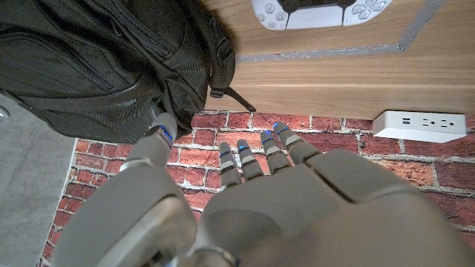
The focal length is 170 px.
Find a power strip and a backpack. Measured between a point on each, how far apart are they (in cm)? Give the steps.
Power strip: pixel (419, 124), depth ≈ 39.1 cm
Backpack: pixel (96, 67), depth ≈ 19.2 cm
Difference in the image plane ≈ 60.0 cm
Depth difference = 39.1 - 19.2 = 19.9 cm
Distance = sqrt(difference in the image plane^2 + depth difference^2) = sqrt(60.0^2 + 19.9^2) = 63.2 cm
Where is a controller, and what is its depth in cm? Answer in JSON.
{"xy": [319, 12], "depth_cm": 18.5}
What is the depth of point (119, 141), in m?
0.343
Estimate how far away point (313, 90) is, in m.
0.405
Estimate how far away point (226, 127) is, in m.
0.627
